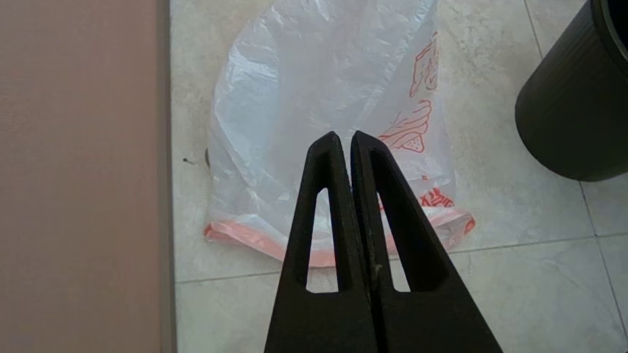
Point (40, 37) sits 36 cm from the camera.
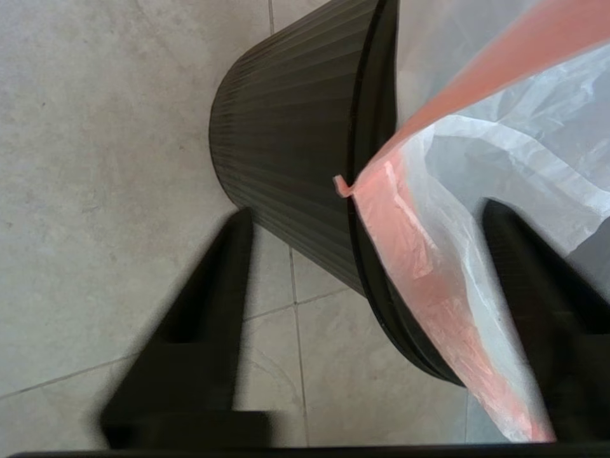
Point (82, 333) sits 40 cm from the camera.
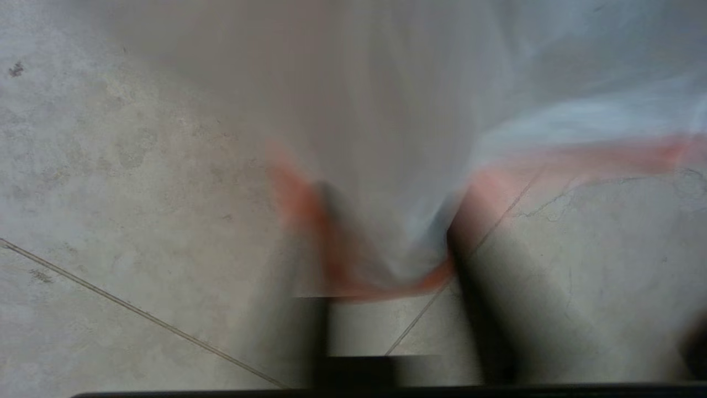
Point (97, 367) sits 22 cm from the camera.
